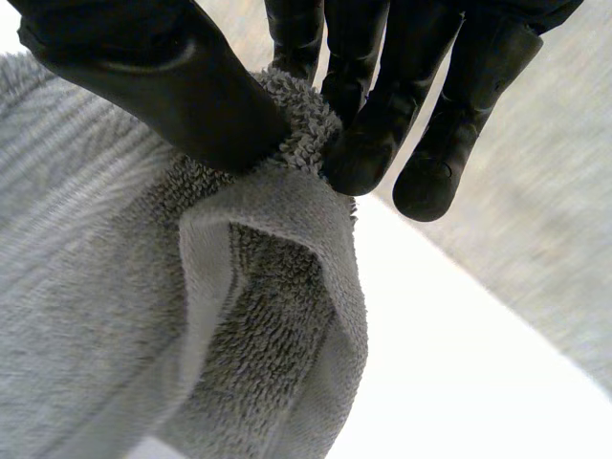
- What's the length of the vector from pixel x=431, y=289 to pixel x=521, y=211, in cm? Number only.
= 19.7
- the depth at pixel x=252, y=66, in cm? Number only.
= 80.2
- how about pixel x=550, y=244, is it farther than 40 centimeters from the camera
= yes
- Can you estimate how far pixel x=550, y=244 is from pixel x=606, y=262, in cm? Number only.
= 7.4
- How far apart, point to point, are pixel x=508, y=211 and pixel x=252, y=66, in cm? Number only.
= 57.6
